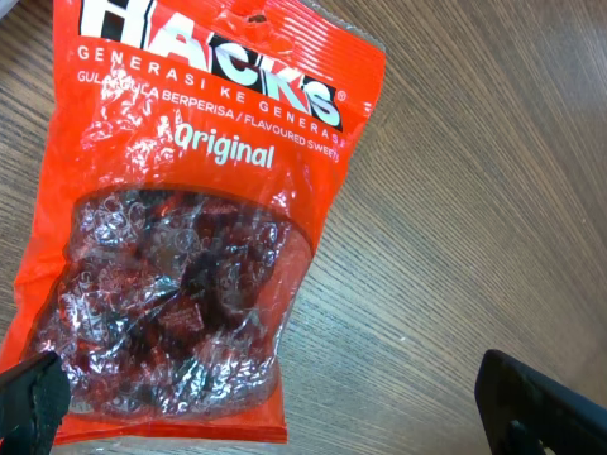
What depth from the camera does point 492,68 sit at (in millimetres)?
213

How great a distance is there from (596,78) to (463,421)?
0.241 metres

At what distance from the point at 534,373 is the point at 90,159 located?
0.112m

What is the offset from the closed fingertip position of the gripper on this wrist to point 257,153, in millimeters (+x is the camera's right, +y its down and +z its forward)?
(-6, -56, 26)

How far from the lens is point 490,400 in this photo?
94 mm

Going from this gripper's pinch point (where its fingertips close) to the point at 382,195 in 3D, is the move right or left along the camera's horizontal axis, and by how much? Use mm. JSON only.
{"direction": "right", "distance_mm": 46}

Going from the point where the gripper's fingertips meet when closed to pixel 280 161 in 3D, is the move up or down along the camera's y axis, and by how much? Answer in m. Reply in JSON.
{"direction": "up", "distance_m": 0.054}

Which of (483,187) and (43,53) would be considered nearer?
(43,53)

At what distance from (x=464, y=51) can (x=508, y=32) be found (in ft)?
0.104

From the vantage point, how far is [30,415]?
0.256 feet

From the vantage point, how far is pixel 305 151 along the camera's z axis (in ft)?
0.432

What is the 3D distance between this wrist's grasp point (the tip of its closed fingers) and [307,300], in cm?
10.0

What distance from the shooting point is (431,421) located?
27.9cm

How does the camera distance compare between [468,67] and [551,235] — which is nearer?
[468,67]

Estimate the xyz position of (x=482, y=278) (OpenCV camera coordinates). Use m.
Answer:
(0.110, 0.032, 0.261)

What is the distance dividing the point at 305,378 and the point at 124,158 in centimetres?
14.8

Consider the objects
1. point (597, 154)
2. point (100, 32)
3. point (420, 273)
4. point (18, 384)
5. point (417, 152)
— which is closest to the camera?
point (18, 384)

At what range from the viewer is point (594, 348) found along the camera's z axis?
1.240 feet

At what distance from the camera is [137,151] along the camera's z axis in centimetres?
10.6

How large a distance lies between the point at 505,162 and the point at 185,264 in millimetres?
198

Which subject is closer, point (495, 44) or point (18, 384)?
point (18, 384)

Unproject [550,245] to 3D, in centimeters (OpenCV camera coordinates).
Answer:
(16.7, 1.2, 29.1)

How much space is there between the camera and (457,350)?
0.270m

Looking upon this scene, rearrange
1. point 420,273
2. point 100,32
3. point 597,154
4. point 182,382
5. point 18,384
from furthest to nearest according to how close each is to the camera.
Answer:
point 597,154 > point 420,273 > point 182,382 > point 100,32 > point 18,384

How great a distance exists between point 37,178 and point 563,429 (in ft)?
0.478

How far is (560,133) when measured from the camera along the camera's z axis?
259mm

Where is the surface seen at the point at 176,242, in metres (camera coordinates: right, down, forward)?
(-0.036, 0.004, 0.114)
